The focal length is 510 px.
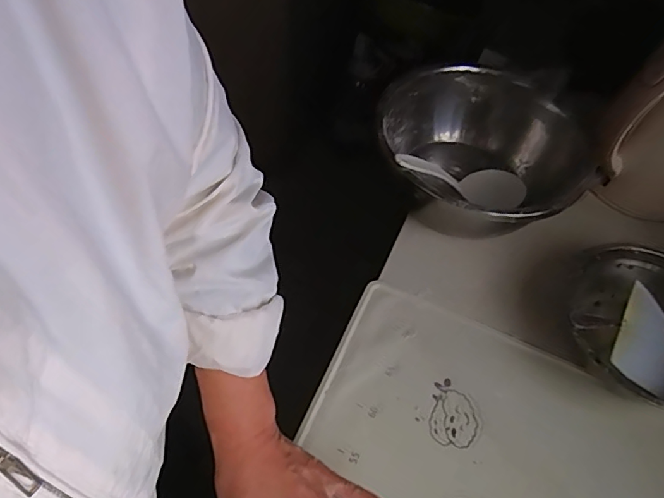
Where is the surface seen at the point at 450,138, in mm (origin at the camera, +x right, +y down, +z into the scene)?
(159, -149, 682)

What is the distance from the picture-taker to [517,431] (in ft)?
1.59

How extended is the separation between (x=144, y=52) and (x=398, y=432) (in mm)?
402

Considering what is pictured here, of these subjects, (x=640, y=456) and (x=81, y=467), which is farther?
(x=640, y=456)

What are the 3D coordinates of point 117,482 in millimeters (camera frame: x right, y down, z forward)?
(-106, 115, 247)

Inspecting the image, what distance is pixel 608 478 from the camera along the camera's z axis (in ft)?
1.52

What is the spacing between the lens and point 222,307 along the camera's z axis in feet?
1.21

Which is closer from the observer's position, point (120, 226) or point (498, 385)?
point (120, 226)

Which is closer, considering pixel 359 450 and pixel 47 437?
pixel 47 437

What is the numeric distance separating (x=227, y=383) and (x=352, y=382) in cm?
15.7

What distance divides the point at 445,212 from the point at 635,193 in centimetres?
23.5

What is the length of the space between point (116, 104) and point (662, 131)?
57.0cm

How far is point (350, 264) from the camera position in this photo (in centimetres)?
162.0

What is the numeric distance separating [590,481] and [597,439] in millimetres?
40

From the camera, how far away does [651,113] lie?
0.55 metres

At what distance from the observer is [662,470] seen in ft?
1.54

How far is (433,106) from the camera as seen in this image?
0.66 meters

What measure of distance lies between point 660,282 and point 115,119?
56.0cm

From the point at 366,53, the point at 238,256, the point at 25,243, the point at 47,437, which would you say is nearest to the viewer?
the point at 25,243

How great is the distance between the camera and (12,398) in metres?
0.19

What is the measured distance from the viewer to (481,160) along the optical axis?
2.245 ft

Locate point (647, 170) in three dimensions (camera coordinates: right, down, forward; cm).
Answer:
(36.6, -9.1, 59.7)

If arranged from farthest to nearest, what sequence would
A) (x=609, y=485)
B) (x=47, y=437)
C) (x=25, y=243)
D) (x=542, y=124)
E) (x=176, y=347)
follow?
(x=542, y=124), (x=609, y=485), (x=176, y=347), (x=47, y=437), (x=25, y=243)
